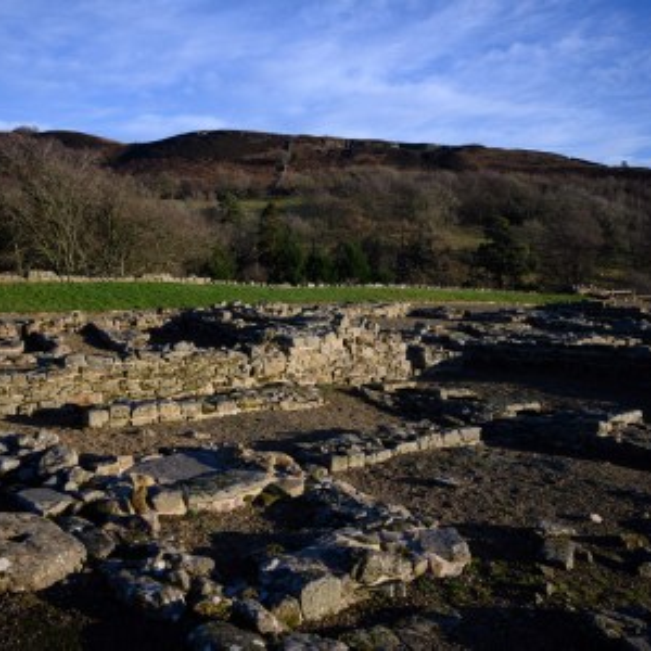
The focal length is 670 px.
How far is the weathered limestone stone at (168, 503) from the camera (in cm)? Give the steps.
Opposite edges: (150, 501), (185, 501)
True span: about 34.5 cm
Span in pixels = 185 - 150 = 35 px
Depth = focal length * true span / span in pixels = 670 * 34.5 / 35 = 660.4 cm
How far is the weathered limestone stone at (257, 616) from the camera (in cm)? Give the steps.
Opposite edges: (239, 599), (278, 634)
True span: about 36.1 cm
Span in pixels = sqrt((278 - 239)^2 + (634 - 599)^2) = 52 px
Depth = focal length * true span / span in pixels = 670 * 36.1 / 52 = 465.1 cm
